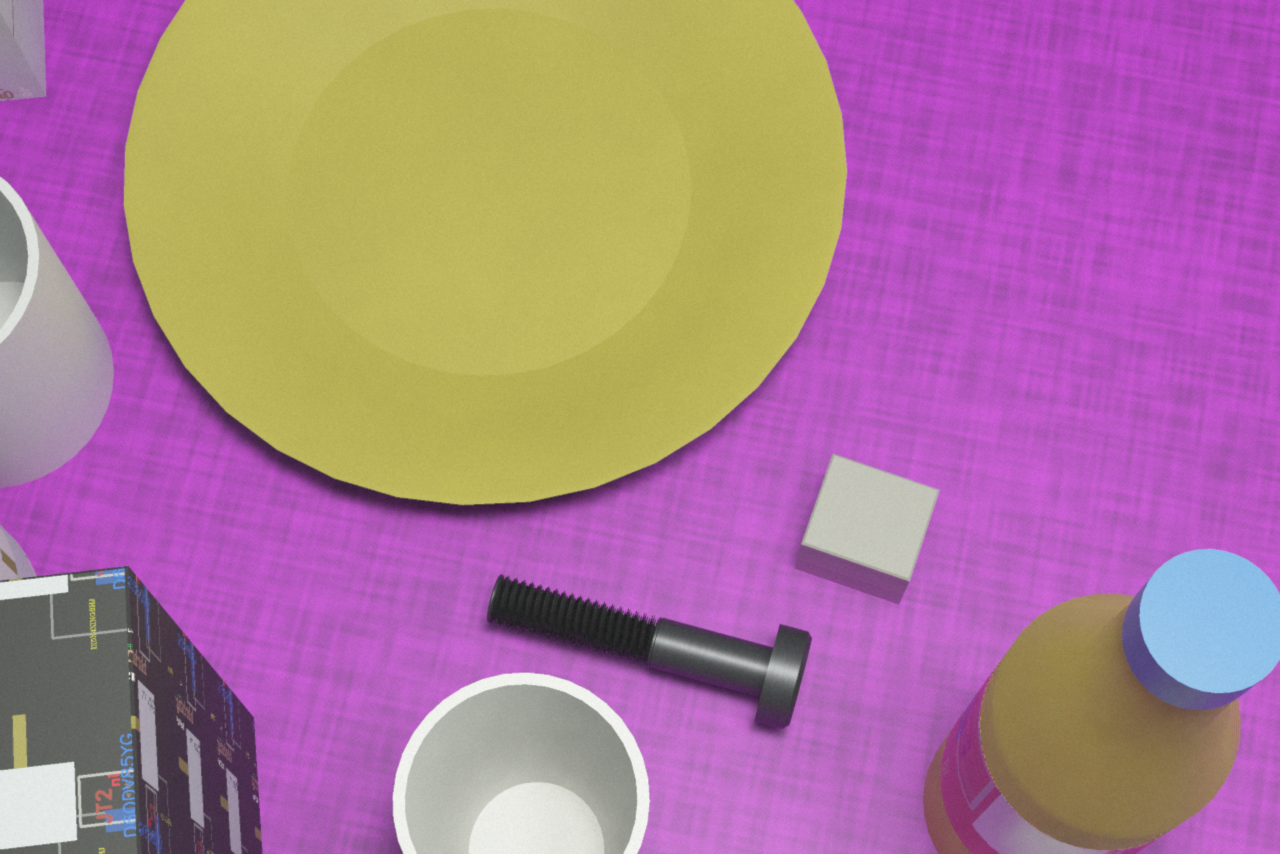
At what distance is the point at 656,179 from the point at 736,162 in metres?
0.03

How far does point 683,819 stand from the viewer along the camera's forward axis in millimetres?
658

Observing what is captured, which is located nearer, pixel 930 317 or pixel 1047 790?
pixel 1047 790

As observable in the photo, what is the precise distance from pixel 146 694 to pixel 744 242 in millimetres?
279

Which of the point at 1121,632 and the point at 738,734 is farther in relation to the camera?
the point at 738,734

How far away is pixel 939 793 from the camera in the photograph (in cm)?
62.5

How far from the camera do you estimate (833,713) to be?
668 millimetres

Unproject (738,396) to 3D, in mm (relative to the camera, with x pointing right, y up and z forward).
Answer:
(31, 9, 676)

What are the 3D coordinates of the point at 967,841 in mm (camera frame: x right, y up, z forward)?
(92, -116, 609)

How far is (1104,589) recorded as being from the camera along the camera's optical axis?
2.236ft

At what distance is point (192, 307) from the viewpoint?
690 mm

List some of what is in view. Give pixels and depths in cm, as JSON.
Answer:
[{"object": "bottle", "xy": [1108, 716], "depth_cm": 48.3}, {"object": "plate", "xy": [483, 226], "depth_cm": 71.7}]

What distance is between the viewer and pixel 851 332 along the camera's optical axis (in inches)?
27.93

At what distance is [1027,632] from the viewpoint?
532mm

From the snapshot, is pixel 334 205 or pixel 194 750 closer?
pixel 194 750

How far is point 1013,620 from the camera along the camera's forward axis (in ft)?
2.23

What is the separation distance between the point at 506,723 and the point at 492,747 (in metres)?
0.02

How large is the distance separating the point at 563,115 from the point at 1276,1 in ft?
0.82
